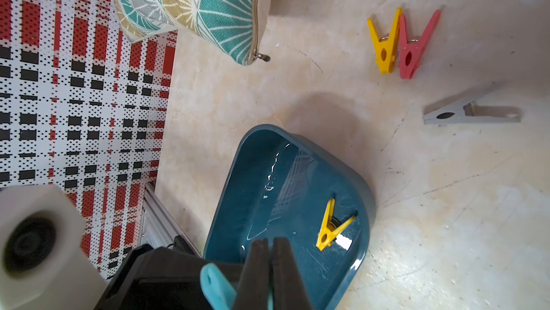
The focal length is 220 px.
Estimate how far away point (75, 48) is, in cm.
43.0
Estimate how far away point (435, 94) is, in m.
0.19
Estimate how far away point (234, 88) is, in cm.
36.7
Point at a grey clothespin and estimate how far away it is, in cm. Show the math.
Location: (458, 109)
Edges: (471, 88), (472, 123)
Size in the image = √((472 - 471)² + (123 - 88)²) = 35 px
Actual size ≈ 2.7 cm
Distance from the camera = focal length × actual size / size in the image = 220 × 2.7 / 35 = 17.0 cm
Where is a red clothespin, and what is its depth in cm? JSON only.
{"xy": [410, 50], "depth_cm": 19.2}
